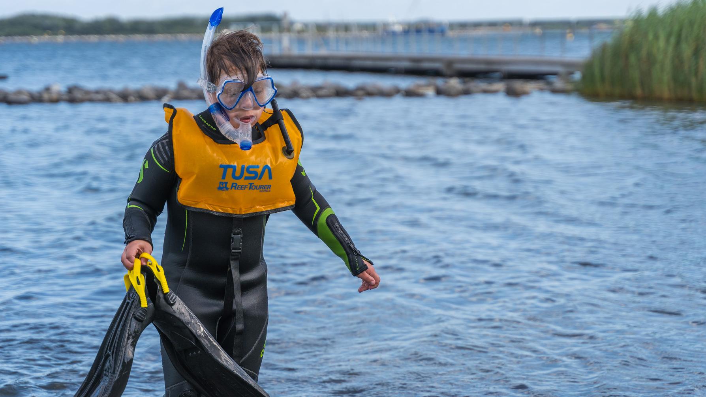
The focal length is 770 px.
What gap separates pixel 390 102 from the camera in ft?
94.3

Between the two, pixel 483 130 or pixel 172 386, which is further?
pixel 483 130

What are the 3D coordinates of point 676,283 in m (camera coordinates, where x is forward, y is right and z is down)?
(7.28, 3.03, 0.80)

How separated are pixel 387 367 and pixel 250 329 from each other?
7.46ft

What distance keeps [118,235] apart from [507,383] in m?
6.31

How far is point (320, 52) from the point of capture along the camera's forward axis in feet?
162

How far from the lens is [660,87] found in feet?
73.4

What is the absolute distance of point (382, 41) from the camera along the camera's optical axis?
51645 millimetres

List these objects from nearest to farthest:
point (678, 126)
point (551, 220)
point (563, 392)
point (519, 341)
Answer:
point (563, 392), point (519, 341), point (551, 220), point (678, 126)

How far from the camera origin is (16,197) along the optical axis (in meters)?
12.3

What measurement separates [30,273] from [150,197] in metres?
5.40

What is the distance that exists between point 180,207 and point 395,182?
33.8 ft

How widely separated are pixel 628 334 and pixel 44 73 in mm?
56179

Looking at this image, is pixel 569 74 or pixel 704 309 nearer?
pixel 704 309

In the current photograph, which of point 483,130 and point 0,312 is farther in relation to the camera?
point 483,130

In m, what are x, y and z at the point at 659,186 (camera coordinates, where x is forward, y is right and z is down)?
(12.08, 4.77, -0.19)

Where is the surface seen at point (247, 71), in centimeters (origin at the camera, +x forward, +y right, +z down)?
(313, -43, -52)

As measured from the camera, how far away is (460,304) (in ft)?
22.7

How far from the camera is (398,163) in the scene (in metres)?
15.7

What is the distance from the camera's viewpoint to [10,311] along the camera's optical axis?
22.0ft

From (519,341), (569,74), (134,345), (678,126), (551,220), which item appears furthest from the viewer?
(569,74)

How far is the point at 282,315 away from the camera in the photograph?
672cm

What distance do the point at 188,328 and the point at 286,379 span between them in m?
2.37
